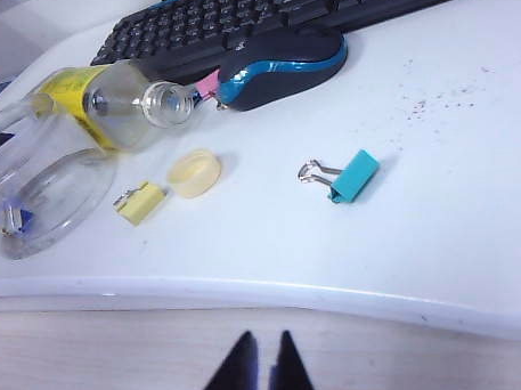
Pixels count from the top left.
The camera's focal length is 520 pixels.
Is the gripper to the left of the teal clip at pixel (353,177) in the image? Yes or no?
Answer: Yes.
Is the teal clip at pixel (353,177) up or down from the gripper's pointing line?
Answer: Down.
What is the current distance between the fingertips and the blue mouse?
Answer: 0.259 m.
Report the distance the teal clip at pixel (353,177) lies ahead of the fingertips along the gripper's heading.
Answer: 0.137 m.
